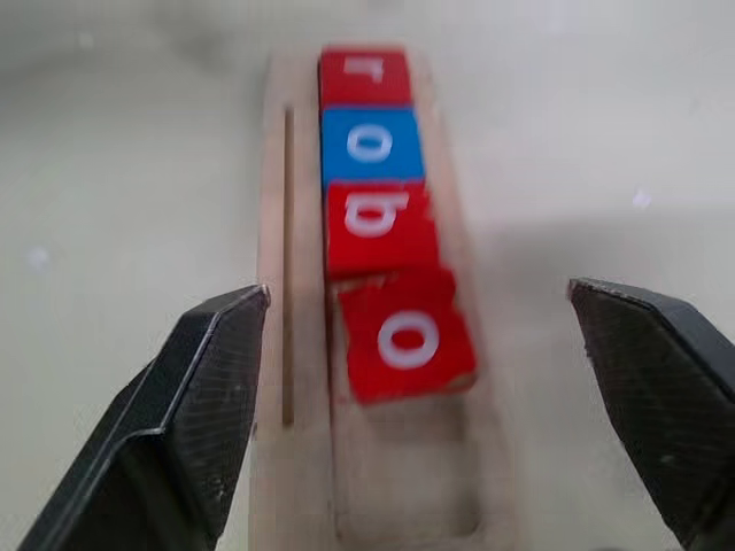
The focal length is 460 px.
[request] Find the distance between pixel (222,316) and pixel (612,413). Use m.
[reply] The estimated distance from pixel (612,413) to pixel (222,316) is 0.075 m.
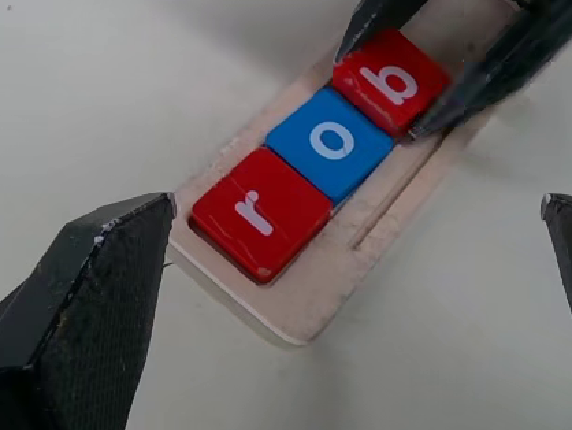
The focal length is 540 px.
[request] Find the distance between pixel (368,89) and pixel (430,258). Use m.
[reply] The estimated distance from pixel (430,258) to pixel (368,89) is 0.057 m.
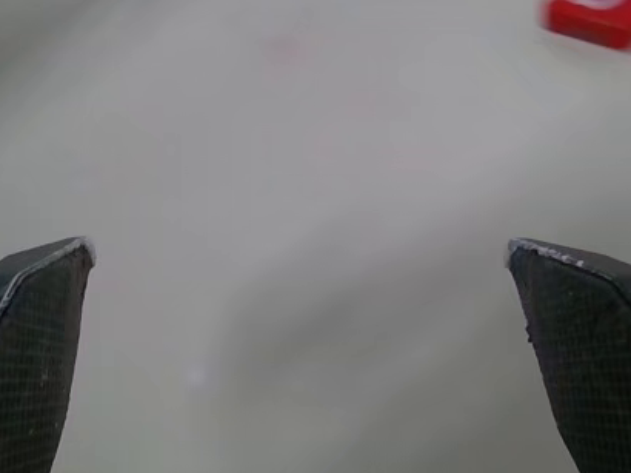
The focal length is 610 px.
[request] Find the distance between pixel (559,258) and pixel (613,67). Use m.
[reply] The estimated distance from pixel (613,67) to pixel (559,258) is 0.117 m.
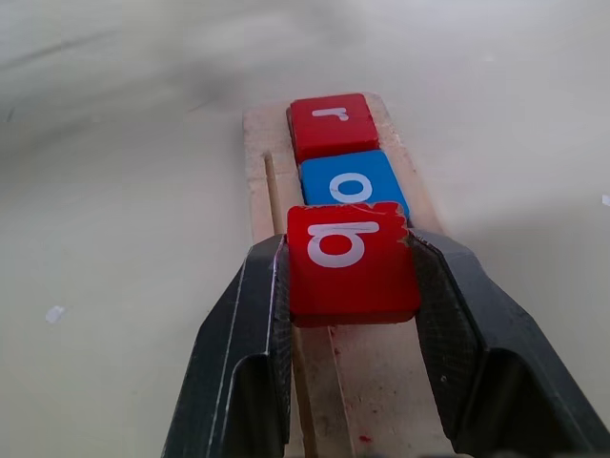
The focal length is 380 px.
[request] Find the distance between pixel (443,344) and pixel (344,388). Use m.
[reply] The estimated distance from pixel (344,388) to pixel (443,344) is 0.036 m.
